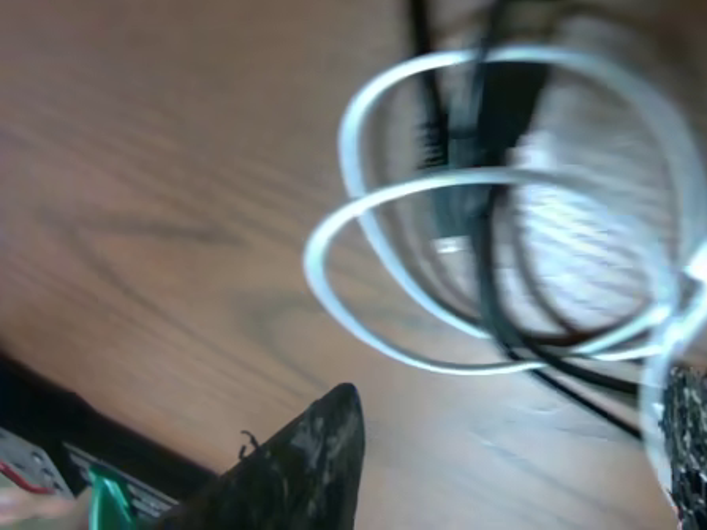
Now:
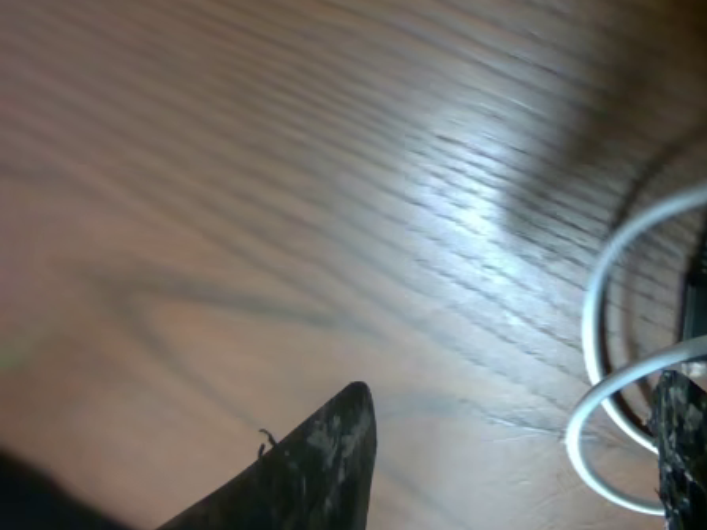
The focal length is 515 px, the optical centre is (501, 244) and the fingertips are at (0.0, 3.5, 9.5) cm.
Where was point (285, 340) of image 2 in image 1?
[186, 256]
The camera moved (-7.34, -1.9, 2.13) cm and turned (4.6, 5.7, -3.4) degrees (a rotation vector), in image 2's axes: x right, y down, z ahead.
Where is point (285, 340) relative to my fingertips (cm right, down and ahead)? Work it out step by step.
In image 1: (186, 256)
Lens distortion: small
With the camera's turn undone = (186, 256) rotated by (-4.6, -5.7, 3.4) degrees = (108, 278)
Disparity in x = 108 - 285 = -177 px
Pixels from centre = 108 - 501 = -393 px
Depth = (focal length * move right - pixels from centre * move ahead) / disparity = (515 * (-7.34) - (-393) * 2.13) / (-177) = (-3780.1 - (-837.09)) / (-177) = -2943.01 / (-177) = 16.6 cm
Right of the camera = (x - centre x) * depth / focal length = (285 - 501) * 16.6 / 515 = -7.0 cm
Down from the camera = (y - centre y) * depth / focal length = (340 - 244) * 16.6 / 515 = 3.1 cm
Offset = (right, down, depth) - fingertips = (-7.0, 3.1, 16.6) - (0.0, 3.5, 9.5) = (-7.0, -0.4, 7.1) cm
Is that point where the fingertips would close? no
